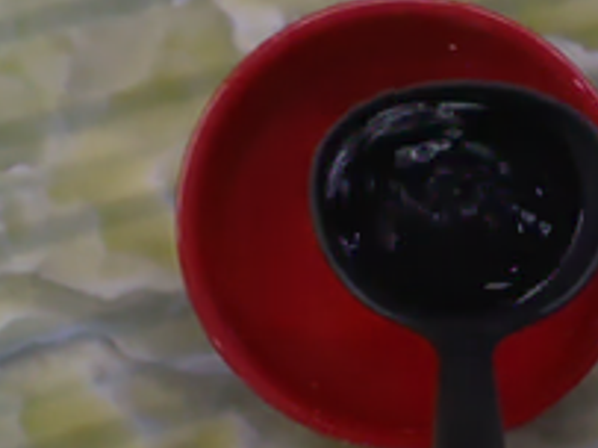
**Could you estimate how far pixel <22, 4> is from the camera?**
53.6 cm.

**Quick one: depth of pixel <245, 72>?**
47.3 cm.

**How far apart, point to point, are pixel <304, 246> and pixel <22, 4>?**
14.3 cm.

